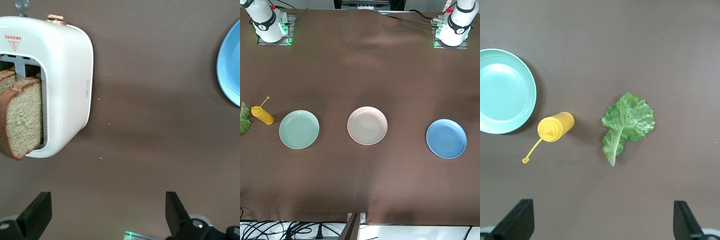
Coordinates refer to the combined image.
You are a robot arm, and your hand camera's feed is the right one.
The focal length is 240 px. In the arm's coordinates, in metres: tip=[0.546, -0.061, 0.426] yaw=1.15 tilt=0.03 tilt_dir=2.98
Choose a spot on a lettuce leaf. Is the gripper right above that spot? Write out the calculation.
Lettuce leaf: pixel (626, 124)
Spot straight below the gripper: (616, 129)
Error right in the image ≈ 0.023 m
Error up in the image ≈ 0.009 m
Image right, in the arm's axes = (cos(yaw), sin(yaw)) = (cos(1.15), sin(1.15)) = (0.408, 0.913)
Image up, in the arm's axes = (-sin(yaw), cos(yaw)) = (-0.913, 0.408)
Move = error right × image right + error up × image up = 0.023 × (0.408, 0.913) + 0.009 × (-0.913, 0.408) = (0.001, 0.025) m
Target = tip + move = (0.546, -0.061) + (0.001, 0.025) = (0.547, -0.036) m
Length of the move = √(0.001² + 0.025²) = 0.025 m
Lined up (within 0.02 m)? 0.025 ≥ 0.02, so no
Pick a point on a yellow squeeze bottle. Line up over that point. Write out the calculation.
Yellow squeeze bottle: pixel (555, 126)
Spot straight below the gripper: (616, 129)
Error right in the image ≈ -0.111 m
Error up in the image ≈ 0.024 m
Image right, in the arm's axes = (cos(yaw), sin(yaw)) = (cos(1.15), sin(1.15)) = (0.408, 0.913)
Image up, in the arm's axes = (-sin(yaw), cos(yaw)) = (-0.913, 0.408)
Move = error right × image right + error up × image up = -0.111 × (0.408, 0.913) + 0.024 × (-0.913, 0.408) = (-0.067, -0.092) m
Target = tip + move = (0.546, -0.061) + (-0.067, -0.092) = (0.479, -0.153) m
Length of the move = √((-0.067)² + (-0.092)²) = 0.114 m
Lined up before moving (within 0.02 m)? 0.114 ≥ 0.02, so no
